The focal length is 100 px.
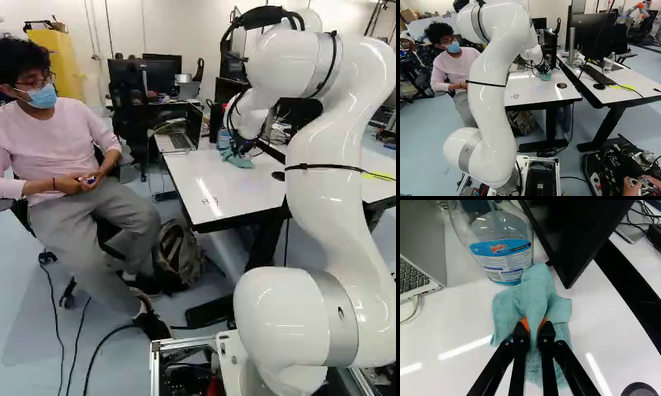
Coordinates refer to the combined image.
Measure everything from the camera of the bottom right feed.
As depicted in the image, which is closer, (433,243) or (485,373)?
(485,373)

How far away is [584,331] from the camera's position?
0.207 meters

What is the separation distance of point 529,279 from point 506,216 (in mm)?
92

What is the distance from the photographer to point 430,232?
0.233 metres

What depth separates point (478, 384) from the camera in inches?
3.20

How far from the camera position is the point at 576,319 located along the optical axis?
215 millimetres

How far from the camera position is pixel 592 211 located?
92 mm

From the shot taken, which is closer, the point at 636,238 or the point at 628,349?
the point at 628,349

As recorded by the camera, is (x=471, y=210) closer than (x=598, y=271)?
Yes

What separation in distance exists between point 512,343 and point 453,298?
206mm

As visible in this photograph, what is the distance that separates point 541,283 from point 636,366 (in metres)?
0.247

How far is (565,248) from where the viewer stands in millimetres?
152

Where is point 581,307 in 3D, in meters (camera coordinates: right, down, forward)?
(0.108, 0.014, 0.224)

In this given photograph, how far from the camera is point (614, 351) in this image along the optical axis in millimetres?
193

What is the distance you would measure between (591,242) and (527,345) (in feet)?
0.460

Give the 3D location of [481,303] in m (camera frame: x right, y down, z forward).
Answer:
(-0.125, 0.004, 0.228)

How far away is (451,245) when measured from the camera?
0.951ft
